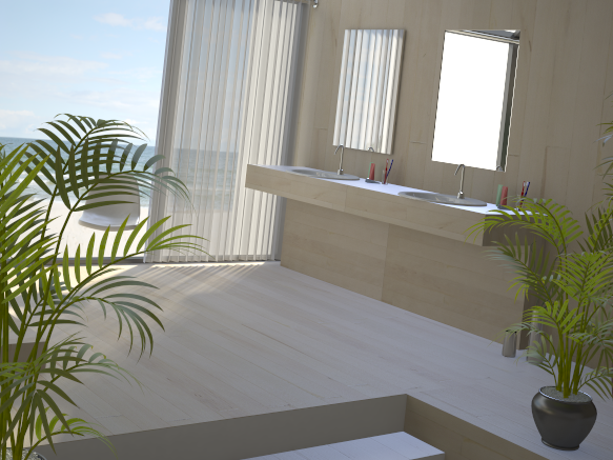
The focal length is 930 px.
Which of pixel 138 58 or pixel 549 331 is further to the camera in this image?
pixel 138 58

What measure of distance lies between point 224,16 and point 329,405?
355 cm

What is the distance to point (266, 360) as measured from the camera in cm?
466

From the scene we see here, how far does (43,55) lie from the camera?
16014mm

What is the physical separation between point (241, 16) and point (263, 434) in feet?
12.3

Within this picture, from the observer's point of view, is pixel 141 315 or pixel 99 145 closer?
pixel 99 145

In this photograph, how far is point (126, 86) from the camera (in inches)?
654

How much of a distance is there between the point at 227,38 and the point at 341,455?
3686mm

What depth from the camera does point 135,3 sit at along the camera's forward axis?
1640cm

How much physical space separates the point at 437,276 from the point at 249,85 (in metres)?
2.11

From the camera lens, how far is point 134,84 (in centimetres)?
1664

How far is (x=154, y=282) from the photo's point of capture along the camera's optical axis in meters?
6.20

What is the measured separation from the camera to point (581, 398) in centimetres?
382

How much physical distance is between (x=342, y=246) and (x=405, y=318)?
0.95 meters

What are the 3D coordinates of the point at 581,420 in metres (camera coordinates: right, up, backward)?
(1.08, -0.74, -3.73)

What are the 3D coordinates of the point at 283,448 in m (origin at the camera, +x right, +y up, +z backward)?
(-0.09, -0.89, -3.97)

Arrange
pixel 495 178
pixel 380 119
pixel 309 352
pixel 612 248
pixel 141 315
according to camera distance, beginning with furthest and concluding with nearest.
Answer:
pixel 380 119 > pixel 495 178 > pixel 141 315 > pixel 309 352 > pixel 612 248

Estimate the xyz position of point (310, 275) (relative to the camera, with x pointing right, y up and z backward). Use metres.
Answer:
(0.03, -0.33, -6.98)

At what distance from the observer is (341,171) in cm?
666

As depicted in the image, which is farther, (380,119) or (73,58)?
(73,58)

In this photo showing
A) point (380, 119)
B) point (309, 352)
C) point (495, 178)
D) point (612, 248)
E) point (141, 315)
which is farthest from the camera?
point (380, 119)

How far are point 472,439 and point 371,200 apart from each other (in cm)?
210

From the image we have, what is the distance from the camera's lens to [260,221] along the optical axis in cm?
724
